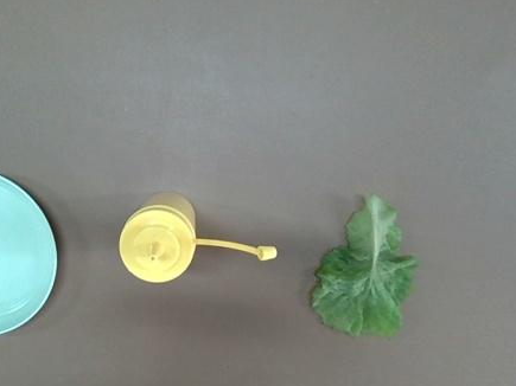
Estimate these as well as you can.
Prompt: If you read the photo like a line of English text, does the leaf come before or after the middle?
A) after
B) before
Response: A

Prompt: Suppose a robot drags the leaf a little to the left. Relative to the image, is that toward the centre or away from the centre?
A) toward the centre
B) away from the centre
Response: A

